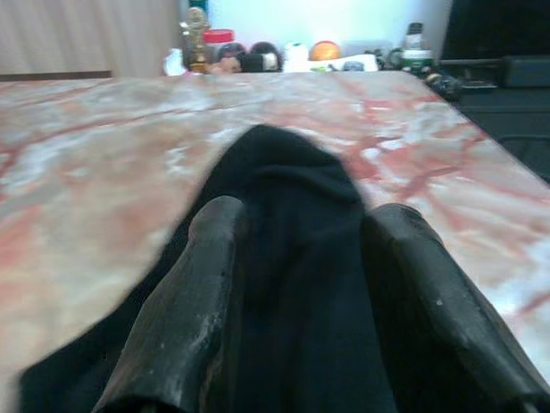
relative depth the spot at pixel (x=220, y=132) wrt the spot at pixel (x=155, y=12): -0.50 m
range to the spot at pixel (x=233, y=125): 0.45 m
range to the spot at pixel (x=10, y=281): 0.23 m
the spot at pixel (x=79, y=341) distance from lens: 0.18 m
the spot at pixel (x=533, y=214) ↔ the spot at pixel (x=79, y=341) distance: 0.33 m
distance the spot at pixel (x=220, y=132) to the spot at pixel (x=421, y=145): 0.23 m
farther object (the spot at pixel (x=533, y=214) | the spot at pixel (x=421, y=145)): the spot at pixel (x=421, y=145)
